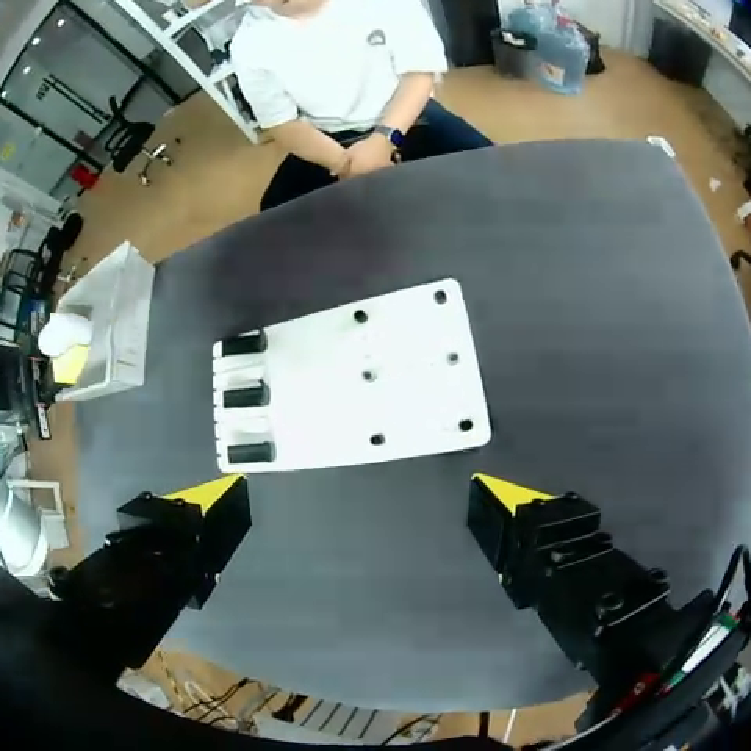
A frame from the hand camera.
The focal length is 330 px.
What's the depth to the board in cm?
I'd say 32 centimeters.
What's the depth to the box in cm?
I'd say 40 centimeters.
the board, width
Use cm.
Best guess: 16 centimeters.
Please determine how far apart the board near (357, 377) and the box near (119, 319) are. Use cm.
Around 38 centimeters.
